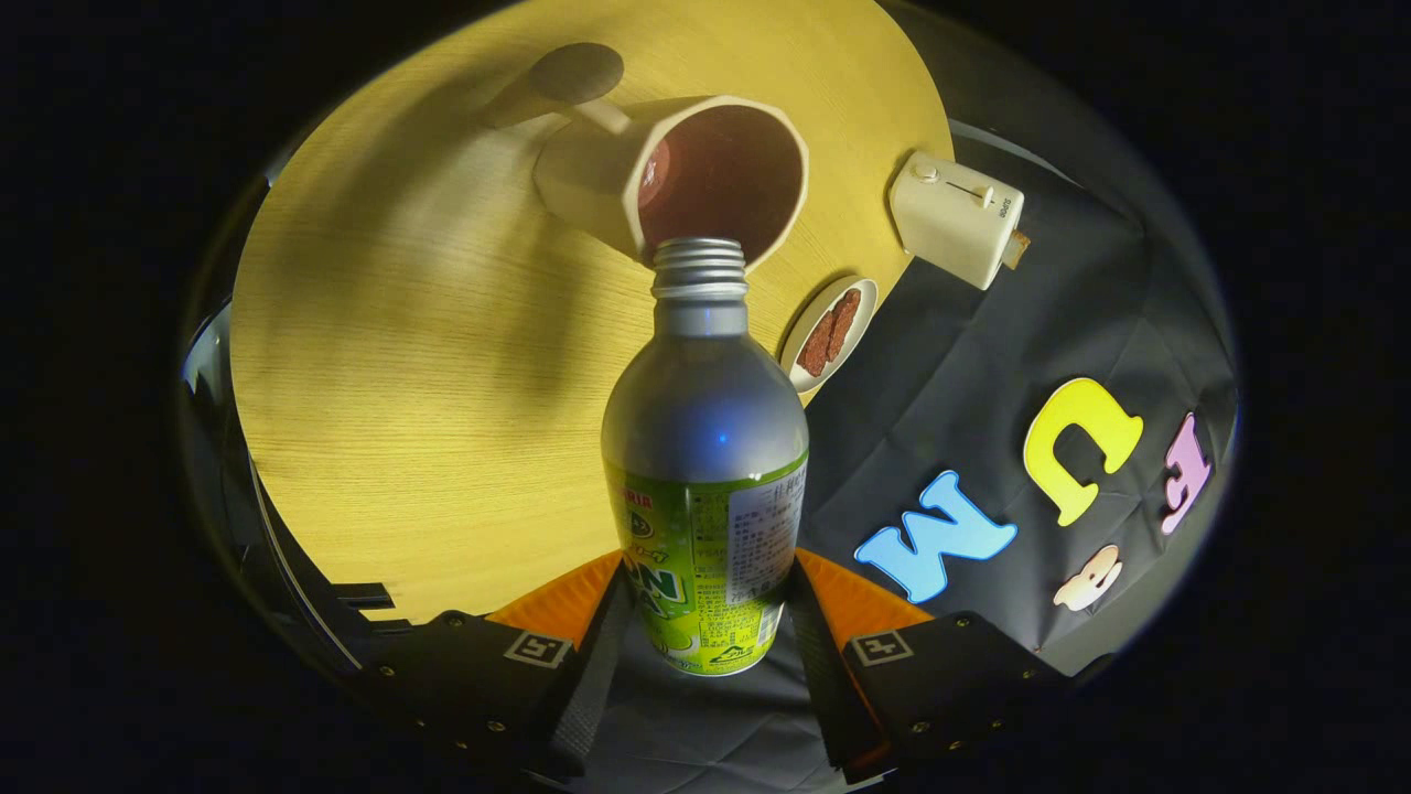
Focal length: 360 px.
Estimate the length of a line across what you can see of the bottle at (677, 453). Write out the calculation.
True size ≈ 5.4 cm
Edges: (602, 446), (804, 465)
Apparent size = √((804 − 602)² + (465 − 446)²) = 203 px
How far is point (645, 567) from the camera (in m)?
0.101
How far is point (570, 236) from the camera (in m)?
0.185
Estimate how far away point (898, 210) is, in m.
0.352
